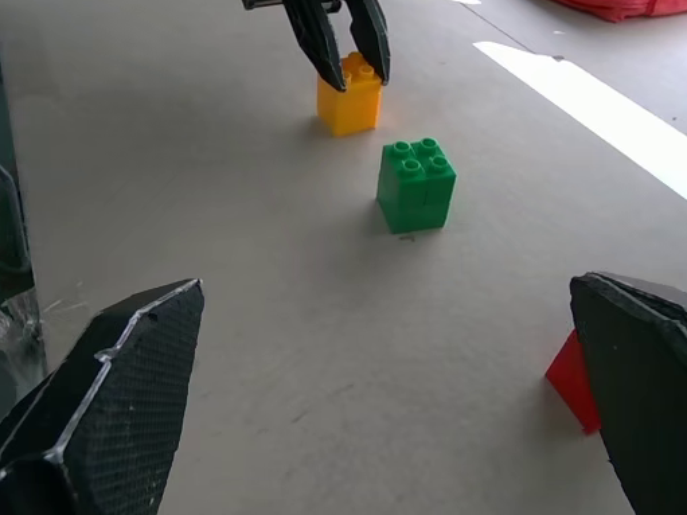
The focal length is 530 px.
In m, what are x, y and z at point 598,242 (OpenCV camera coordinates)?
(0.136, -0.008, 0.279)

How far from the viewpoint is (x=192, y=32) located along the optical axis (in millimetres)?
417

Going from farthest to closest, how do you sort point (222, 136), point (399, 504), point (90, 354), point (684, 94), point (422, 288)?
point (684, 94), point (222, 136), point (422, 288), point (399, 504), point (90, 354)

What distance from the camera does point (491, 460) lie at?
0.667ft

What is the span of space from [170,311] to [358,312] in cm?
16.6

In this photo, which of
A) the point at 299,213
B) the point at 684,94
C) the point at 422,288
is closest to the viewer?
the point at 422,288

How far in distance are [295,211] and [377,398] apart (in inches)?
4.56

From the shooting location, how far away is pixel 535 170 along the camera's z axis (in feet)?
1.042

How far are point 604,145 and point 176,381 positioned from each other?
328 mm

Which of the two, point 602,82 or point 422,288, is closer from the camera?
point 422,288

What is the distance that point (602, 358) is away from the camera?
87mm

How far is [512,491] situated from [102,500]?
0.559ft

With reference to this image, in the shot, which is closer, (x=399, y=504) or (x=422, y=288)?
(x=399, y=504)

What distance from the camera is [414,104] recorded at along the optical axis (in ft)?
1.179

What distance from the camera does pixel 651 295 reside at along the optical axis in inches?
3.10

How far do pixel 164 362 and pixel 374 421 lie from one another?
0.475 feet

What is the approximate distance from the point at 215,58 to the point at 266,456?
0.991 ft

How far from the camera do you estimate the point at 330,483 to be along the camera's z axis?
0.197 m

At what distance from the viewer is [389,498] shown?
19.4 centimetres

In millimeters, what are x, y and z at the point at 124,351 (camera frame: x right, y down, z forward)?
(-29, 12, 70)

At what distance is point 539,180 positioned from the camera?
12.24 inches

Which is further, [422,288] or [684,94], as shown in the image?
[684,94]

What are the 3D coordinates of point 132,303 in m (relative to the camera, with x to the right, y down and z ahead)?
(-0.033, 0.007, 0.084)
